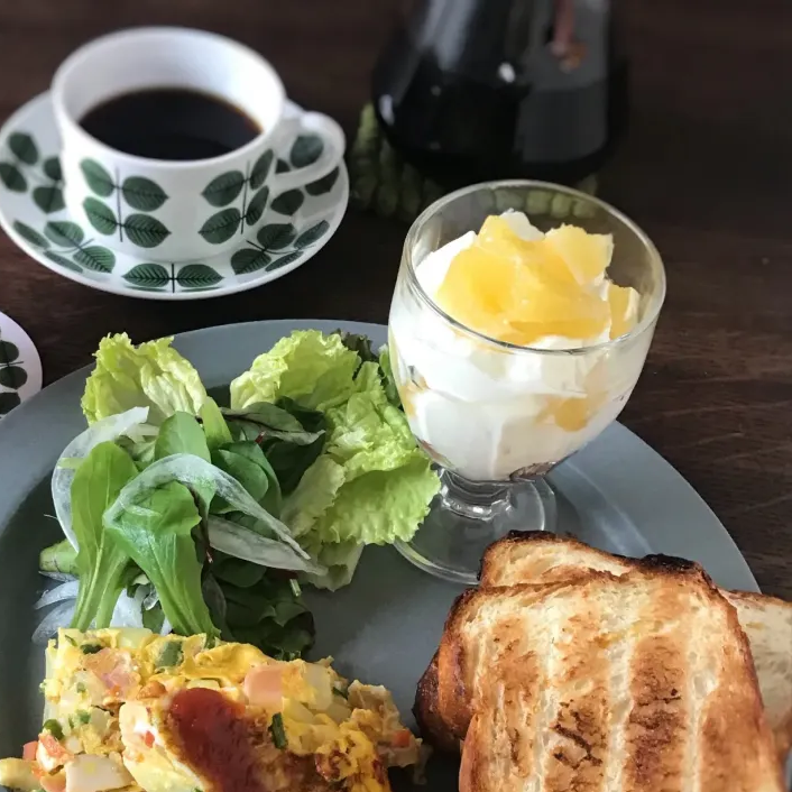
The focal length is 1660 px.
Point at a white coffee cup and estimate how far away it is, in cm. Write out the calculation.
Pixel: (184, 186)
Opposite edges: (61, 130), (339, 162)
Size in pixels = √((339 − 61)² + (162 − 130)²) = 280 px
Real size ≈ 10.2 cm
Depth = focal length × real size ÷ size in pixels = 1660 × 10.2 ÷ 280 = 60.5 cm
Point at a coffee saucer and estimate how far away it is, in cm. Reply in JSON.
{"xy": [146, 275], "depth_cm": 60.1}
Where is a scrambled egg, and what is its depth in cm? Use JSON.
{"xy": [224, 776], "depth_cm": 46.6}
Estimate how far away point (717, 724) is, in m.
0.47
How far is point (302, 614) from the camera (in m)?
0.53
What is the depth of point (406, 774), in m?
0.50
